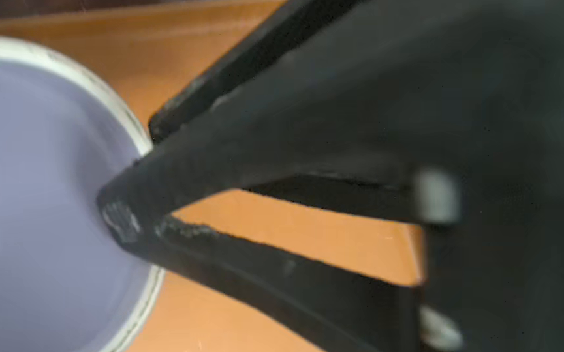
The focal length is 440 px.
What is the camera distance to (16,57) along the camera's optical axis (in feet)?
0.29

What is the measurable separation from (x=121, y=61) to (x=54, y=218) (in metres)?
0.12

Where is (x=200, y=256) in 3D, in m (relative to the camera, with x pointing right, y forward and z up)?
(-0.016, 0.082, -0.014)

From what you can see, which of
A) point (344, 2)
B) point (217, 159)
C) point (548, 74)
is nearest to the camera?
point (548, 74)

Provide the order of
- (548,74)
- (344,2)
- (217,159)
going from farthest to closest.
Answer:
(344,2) > (217,159) > (548,74)

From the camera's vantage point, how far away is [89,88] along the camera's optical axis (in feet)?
0.31

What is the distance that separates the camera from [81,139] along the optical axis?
0.09m

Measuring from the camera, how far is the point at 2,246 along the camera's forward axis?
7.9 centimetres

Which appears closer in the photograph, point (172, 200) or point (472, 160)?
point (472, 160)

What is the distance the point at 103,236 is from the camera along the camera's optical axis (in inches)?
3.58

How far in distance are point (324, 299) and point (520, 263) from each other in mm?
33

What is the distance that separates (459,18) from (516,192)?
0.02 m

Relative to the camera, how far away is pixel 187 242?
8.3 cm

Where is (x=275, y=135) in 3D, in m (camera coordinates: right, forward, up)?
(-0.001, 0.058, 0.005)

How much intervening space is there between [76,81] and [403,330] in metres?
0.08

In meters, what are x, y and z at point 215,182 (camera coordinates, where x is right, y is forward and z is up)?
(-0.011, 0.068, -0.001)

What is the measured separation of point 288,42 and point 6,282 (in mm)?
74

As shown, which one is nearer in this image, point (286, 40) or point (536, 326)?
point (536, 326)

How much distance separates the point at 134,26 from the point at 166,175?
146 millimetres

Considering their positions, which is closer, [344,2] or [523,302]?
[523,302]

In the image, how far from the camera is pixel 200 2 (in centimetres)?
21.1

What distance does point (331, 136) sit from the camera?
5.5cm

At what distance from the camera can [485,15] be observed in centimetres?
4.2
